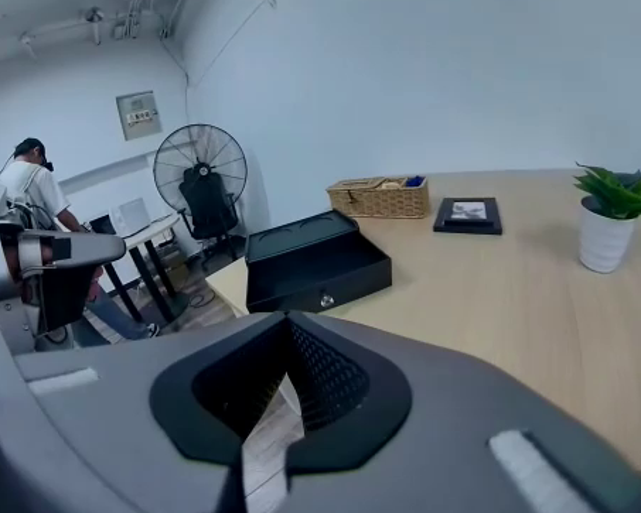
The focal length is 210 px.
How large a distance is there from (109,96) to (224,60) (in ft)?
4.81

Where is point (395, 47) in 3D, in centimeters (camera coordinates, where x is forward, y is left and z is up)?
(64.2, -37.0, 88.6)

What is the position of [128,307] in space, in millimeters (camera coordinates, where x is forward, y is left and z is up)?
(1399, 1572, -516)

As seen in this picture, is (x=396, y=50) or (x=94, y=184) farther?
(x=94, y=184)

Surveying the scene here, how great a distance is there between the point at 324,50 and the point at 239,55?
0.89 m

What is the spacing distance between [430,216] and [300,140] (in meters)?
1.08

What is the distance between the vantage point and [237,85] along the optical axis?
52.30 inches

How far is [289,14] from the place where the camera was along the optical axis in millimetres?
756

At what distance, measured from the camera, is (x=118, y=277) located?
4.304 feet

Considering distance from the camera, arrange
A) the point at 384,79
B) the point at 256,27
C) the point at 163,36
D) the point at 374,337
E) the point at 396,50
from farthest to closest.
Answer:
the point at 163,36, the point at 256,27, the point at 384,79, the point at 396,50, the point at 374,337

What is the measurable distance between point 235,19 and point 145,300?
2697mm

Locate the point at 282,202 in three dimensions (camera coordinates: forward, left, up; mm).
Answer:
(1771, 327, 459)

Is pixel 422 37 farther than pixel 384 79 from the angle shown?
No

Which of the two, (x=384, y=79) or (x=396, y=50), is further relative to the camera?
(x=384, y=79)

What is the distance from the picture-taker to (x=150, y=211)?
6.485 ft

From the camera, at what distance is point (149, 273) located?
1.31 m

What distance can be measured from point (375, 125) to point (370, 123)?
0.106 ft

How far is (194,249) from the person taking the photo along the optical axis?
7.870 feet

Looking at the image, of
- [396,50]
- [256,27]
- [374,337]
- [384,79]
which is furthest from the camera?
[256,27]

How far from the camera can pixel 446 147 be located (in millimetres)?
799

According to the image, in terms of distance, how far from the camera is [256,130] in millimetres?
1485

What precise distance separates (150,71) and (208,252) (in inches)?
95.33

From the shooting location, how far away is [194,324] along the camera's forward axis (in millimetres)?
1465
